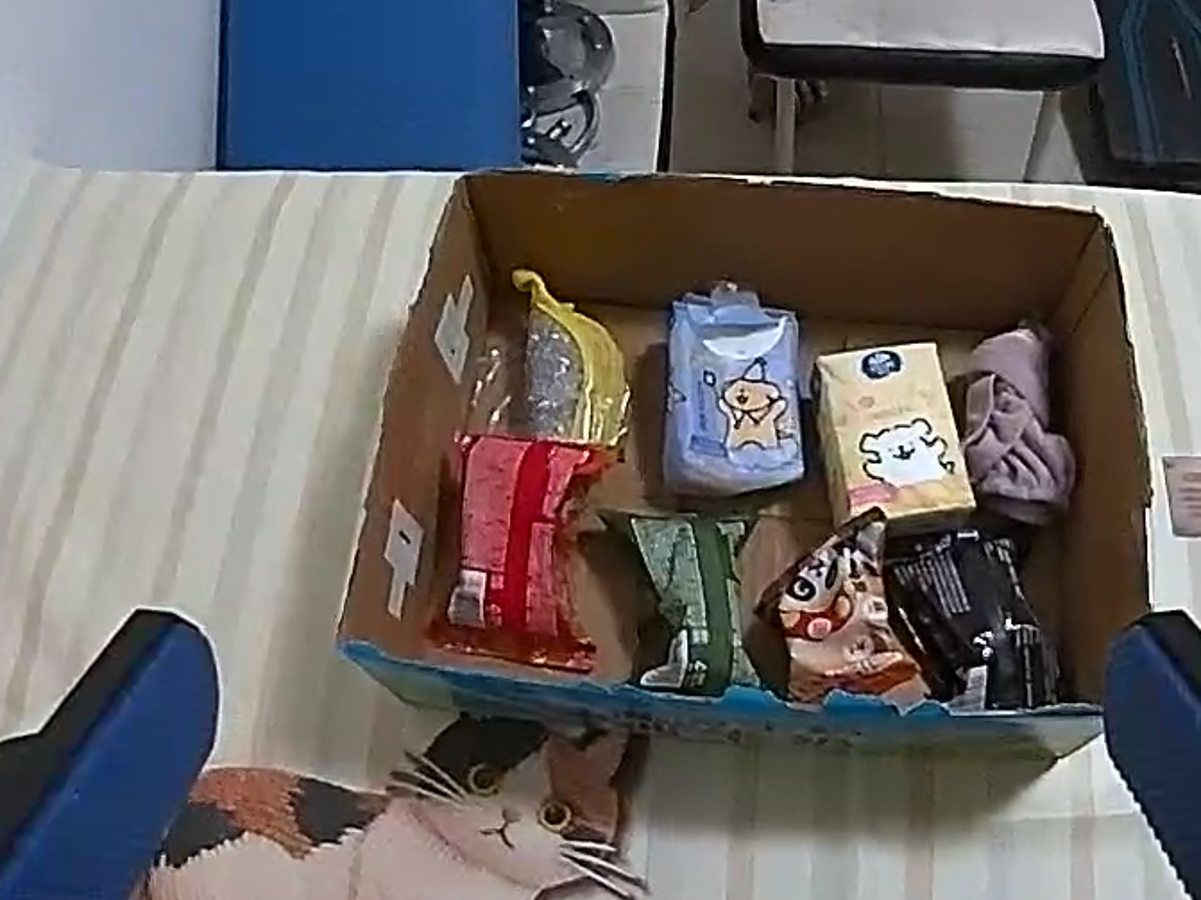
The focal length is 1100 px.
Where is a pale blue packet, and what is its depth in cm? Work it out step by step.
Position in the image: (731, 353)
Edges: (734, 288), (734, 492)
Apparent size = 492 - 288 = 204 px
Actual size ≈ 10.8 cm
Distance from the camera = focal length * actual size / apparent size = 1100 * 10.8 / 204 = 58.2 cm
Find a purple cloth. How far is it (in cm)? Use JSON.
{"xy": [1019, 467], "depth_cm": 51.4}
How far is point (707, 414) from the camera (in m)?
0.547
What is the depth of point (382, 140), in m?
1.020
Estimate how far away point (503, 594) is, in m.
0.497
